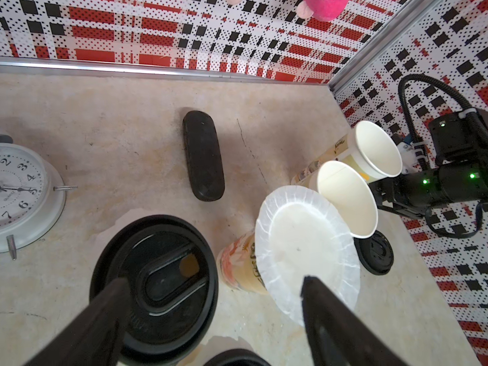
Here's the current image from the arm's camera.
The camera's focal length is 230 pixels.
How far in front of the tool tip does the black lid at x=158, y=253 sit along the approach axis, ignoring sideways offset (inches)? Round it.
roughly 2 inches

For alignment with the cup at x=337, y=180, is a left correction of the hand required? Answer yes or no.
no

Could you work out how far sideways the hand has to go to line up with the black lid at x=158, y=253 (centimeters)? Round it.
left by 4 centimeters

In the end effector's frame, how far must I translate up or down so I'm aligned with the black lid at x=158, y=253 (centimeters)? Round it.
down by 4 centimeters

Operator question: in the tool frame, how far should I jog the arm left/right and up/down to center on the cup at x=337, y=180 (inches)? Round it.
right by 7 inches / down by 3 inches

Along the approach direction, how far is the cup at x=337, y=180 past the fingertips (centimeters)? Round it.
roughly 20 centimeters

